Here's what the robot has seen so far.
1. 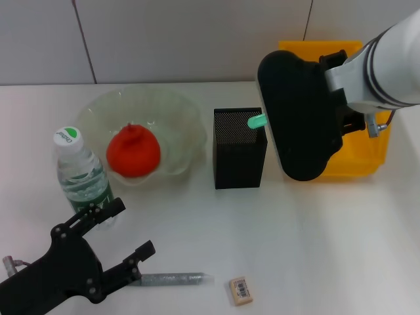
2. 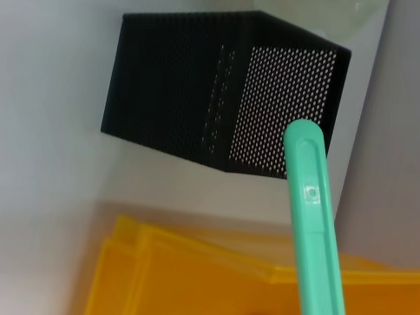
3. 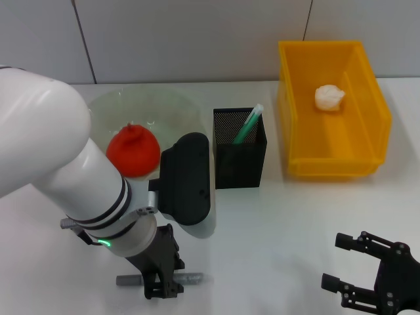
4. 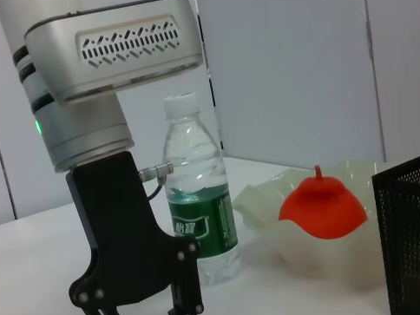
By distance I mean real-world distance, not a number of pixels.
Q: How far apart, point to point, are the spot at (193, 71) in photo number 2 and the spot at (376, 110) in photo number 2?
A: 27.8 cm
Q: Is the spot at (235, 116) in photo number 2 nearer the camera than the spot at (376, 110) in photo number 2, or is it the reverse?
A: The nearer one is the spot at (235, 116) in photo number 2.
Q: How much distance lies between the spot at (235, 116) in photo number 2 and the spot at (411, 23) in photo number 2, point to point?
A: Estimated: 30.5 cm.
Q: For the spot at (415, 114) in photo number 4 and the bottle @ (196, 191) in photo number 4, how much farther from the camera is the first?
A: It's 16.9 cm deeper.
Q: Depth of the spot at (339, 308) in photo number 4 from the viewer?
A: 41.7 cm from the camera.
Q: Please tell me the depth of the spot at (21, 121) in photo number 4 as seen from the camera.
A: Depth: 87.3 cm.
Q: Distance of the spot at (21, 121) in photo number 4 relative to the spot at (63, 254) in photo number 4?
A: I get 30.9 cm.
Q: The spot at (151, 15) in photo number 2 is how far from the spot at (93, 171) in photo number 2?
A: Somewhere around 9.6 cm.
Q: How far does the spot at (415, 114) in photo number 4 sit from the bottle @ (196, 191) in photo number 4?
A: About 32.2 cm, straight-line.
